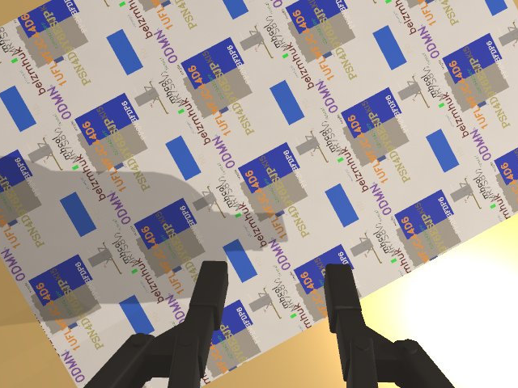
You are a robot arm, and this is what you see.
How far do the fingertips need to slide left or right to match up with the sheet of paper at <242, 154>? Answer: Left by 1.8 centimeters
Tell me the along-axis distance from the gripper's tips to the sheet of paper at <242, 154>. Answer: 5.6 centimeters
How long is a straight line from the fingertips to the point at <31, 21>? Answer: 17.5 centimeters
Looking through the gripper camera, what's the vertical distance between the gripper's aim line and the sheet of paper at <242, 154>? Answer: Up by 3.3 centimeters
